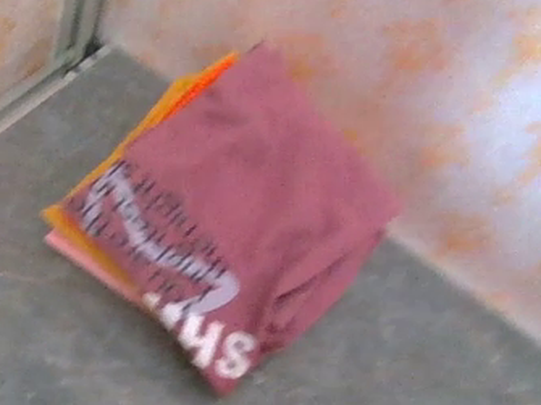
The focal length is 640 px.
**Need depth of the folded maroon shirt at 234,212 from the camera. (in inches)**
Approx. 18.4 inches.

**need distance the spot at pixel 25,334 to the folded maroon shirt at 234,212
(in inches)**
Approx. 6.9 inches.

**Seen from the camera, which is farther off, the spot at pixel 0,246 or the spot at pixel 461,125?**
The spot at pixel 461,125.

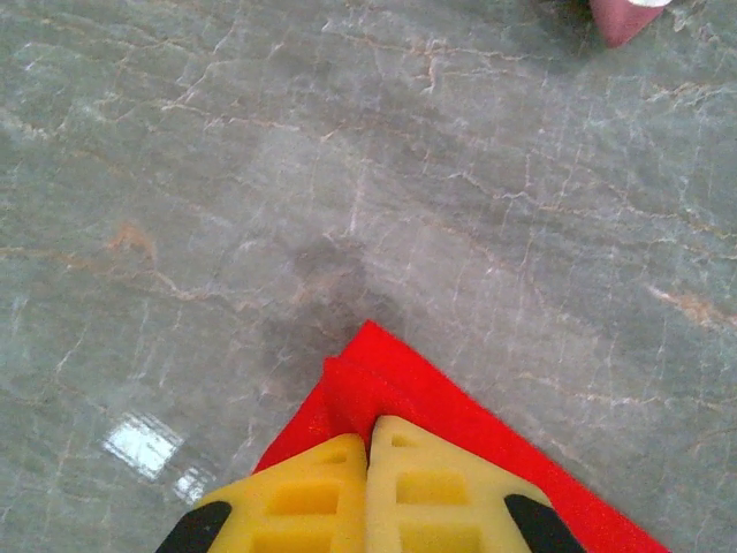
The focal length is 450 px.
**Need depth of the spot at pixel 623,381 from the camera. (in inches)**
Approx. 7.7 inches.

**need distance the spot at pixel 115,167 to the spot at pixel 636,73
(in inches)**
Approx. 8.6 inches.

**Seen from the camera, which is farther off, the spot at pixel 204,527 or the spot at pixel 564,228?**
The spot at pixel 564,228.

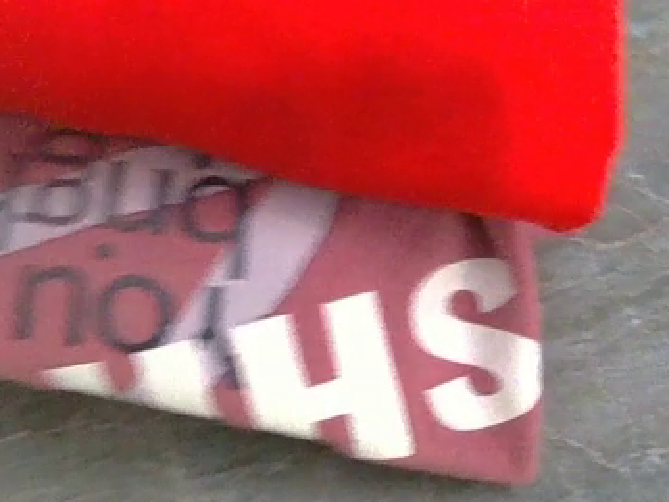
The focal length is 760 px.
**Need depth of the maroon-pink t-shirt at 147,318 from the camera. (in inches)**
Approx. 5.2 inches.

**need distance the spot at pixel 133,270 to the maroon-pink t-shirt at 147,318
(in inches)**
Approx. 0.3 inches.

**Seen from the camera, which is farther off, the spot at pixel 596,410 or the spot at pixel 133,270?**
The spot at pixel 596,410.

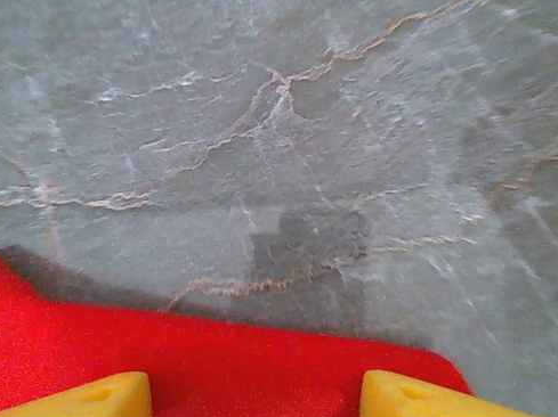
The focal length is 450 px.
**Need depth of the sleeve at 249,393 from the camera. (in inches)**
Approx. 3.8 inches.

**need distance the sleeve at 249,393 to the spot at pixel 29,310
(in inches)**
Approx. 2.2 inches.

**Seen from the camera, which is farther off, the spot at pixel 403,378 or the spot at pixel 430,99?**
The spot at pixel 430,99.

